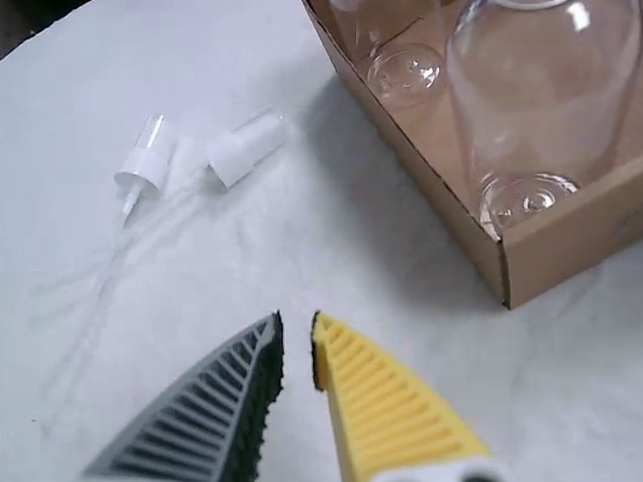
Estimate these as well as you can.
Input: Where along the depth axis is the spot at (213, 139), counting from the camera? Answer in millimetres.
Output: That's 277 millimetres.
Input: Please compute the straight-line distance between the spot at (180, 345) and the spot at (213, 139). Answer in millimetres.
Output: roughly 120 millimetres
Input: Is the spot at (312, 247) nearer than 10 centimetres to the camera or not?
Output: No.
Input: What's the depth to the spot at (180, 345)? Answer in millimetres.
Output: It's roughly 220 millimetres from the lens.
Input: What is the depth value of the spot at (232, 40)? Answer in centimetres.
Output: Close to 31.7 centimetres.
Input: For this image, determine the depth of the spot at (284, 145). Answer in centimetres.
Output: 25.3 centimetres or so.
